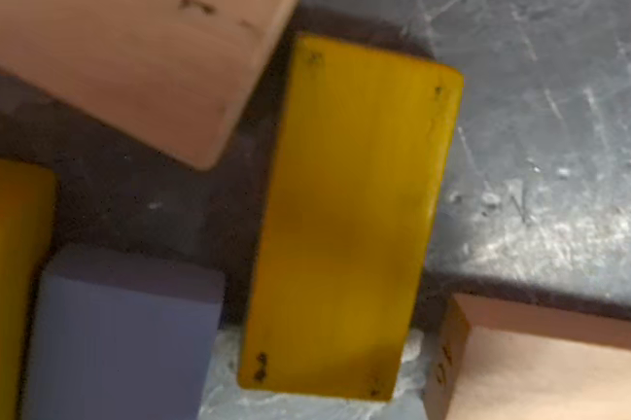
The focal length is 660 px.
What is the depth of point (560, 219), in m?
0.135
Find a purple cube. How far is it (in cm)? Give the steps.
Position in the image: (126, 321)
Endpoints: (30, 345), (205, 377)
Size in the image = sqrt((205 - 30)**2 + (377 - 345)**2) = 178 px
Physical size ~ 2.8 cm
Depth = focal length * physical size / size in the image = 660 * 2.8 / 178 = 10.4 cm
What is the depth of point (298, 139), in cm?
10.7
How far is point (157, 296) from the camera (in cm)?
10.9
